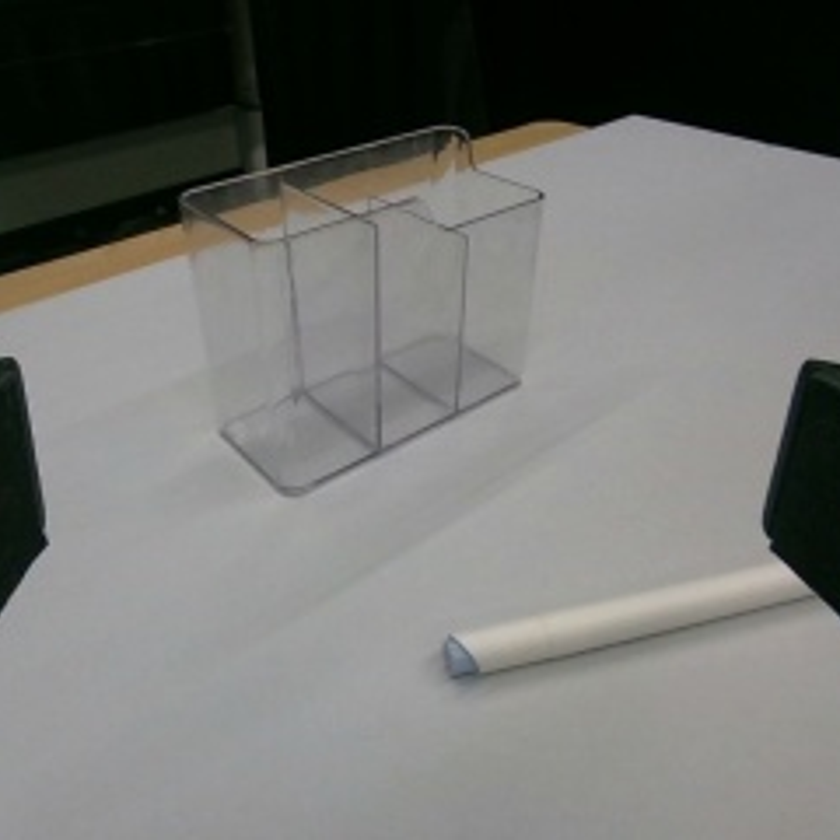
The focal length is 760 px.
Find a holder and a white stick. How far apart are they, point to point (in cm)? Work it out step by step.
Holder: pixel (365, 246), depth ~ 25.0 cm
White stick: pixel (596, 624), depth ~ 21.9 cm
Difference in the image plane ~ 13.4 cm
Depth difference = 25.0 - 21.9 = 3.1 cm
Straight-line distance = sqrt(difference in the image plane**2 + depth difference**2) = sqrt(13.4**2 + 3.1**2) = 13.8 cm
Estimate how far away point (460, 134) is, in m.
0.320
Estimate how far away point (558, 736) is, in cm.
20.2
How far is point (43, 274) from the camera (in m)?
0.508
